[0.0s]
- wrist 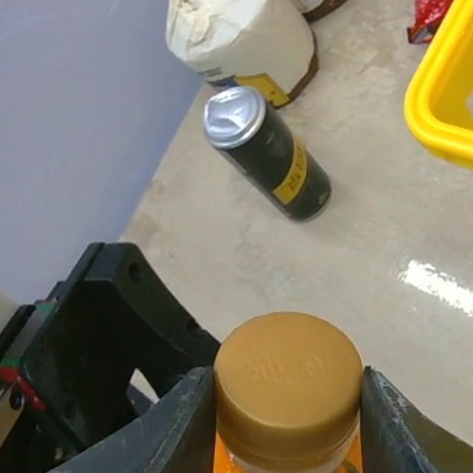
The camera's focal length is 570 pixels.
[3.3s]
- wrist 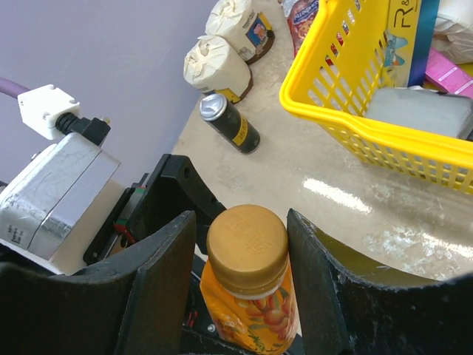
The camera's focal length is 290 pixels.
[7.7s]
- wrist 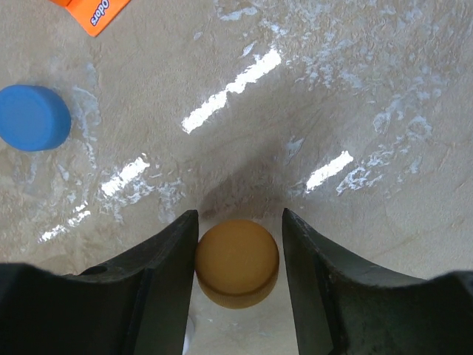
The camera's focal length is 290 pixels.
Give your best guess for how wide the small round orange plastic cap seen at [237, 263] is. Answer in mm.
37
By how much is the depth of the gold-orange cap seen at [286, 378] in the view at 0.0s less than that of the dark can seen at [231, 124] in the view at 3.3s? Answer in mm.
378
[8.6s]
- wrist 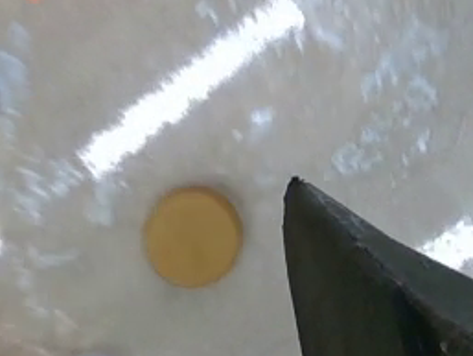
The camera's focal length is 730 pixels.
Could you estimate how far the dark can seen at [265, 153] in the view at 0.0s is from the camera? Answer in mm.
454
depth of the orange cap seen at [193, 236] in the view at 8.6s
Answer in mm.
287
